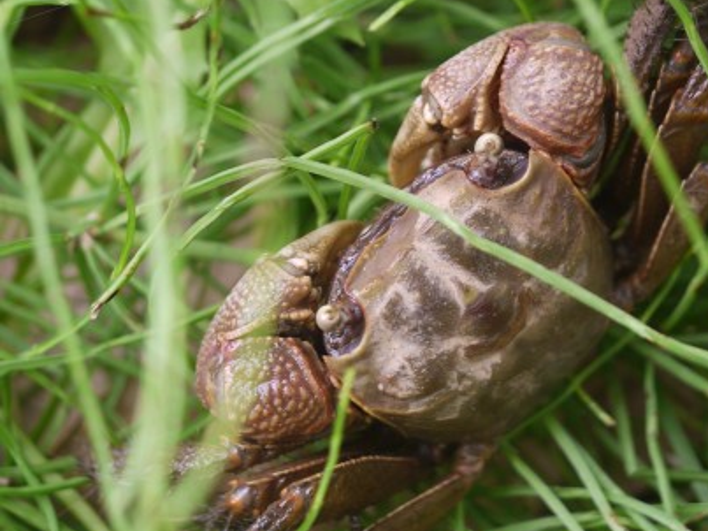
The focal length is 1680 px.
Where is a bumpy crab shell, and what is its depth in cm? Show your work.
Pixel: (469, 299)
Opposite edges: (375, 415), (568, 180)
Span in the image = √((568 − 375)² + (415 − 180)²) = 304 px
Physical span ≈ 3.2 cm
Depth = focal length × physical span / span in the image = 1680 × 3.2 / 304 = 17.7 cm
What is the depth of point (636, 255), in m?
0.192
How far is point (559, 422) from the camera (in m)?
0.199
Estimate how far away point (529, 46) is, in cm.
17.5
